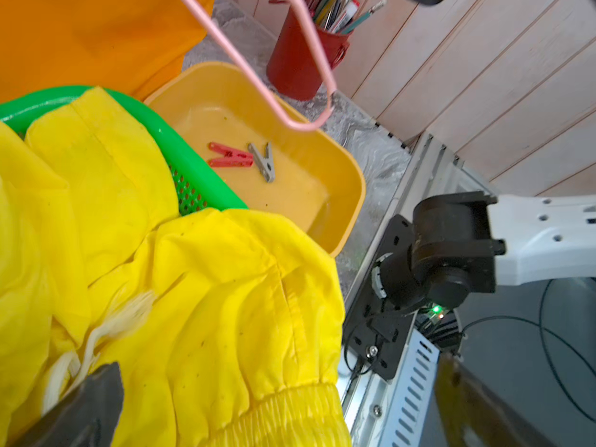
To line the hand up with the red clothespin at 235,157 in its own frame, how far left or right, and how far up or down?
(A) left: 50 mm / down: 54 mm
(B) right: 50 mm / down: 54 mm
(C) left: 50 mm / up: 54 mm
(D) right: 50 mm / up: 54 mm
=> (A)
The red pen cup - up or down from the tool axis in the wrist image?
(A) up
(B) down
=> (A)
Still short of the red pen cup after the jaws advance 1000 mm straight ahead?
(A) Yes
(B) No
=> (B)
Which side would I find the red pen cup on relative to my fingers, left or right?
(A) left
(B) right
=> (B)
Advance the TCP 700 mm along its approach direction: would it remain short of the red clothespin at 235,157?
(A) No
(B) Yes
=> (A)
